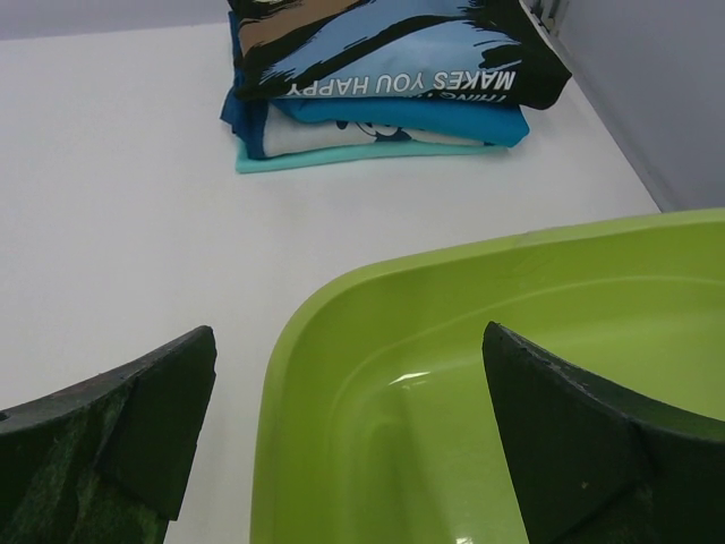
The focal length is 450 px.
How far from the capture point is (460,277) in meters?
0.222

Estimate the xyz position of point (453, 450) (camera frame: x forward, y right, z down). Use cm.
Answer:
(23.7, 4.9, 9.4)

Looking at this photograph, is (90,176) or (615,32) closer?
(90,176)

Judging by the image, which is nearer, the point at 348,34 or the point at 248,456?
the point at 248,456

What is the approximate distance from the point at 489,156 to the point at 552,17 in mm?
301

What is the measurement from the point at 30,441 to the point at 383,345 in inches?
7.40

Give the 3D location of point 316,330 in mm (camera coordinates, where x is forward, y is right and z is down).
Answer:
(204, -21, 25)

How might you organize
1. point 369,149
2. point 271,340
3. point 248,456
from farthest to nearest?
point 369,149
point 271,340
point 248,456

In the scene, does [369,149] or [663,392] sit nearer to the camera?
[663,392]

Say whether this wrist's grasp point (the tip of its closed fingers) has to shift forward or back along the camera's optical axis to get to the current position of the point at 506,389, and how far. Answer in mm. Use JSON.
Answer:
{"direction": "back", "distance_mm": 21}

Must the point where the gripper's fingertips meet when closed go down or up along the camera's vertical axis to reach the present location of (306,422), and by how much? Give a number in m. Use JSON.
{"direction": "down", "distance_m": 0.048}

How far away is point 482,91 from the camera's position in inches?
12.51

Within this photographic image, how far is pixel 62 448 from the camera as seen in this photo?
7.0 centimetres

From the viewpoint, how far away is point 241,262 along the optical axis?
1.012ft

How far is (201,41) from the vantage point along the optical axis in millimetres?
474

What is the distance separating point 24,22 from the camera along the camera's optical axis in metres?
0.482

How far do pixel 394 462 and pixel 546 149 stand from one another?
0.287 metres

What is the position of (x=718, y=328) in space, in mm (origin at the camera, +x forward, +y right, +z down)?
(272, 221, 32)

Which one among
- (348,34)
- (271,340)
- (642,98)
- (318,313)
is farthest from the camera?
(642,98)

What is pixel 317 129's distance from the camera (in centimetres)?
34.2

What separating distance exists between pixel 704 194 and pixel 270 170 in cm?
35.4

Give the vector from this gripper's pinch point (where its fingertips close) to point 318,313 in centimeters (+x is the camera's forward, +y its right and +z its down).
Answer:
(5.2, -1.6, -0.3)

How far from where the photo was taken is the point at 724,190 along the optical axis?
1.130 ft

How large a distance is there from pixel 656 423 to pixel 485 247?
0.147 m

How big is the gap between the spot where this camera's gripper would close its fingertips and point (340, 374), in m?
0.088

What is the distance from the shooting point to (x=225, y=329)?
280 mm

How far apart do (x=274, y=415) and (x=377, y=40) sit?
0.831ft
